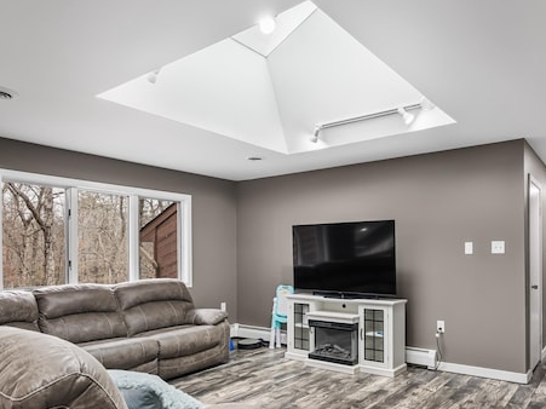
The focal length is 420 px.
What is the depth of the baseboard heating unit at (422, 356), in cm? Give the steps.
Endpoints: (405, 356), (436, 359)
Physical size: about 34.1 cm
Size in pixels = sqrt((436 - 405)^2 + (359 - 356)^2) = 31 px
Distance from the camera = focal length * physical size / size in pixels = 420 * 34.1 / 31 = 462.0 cm
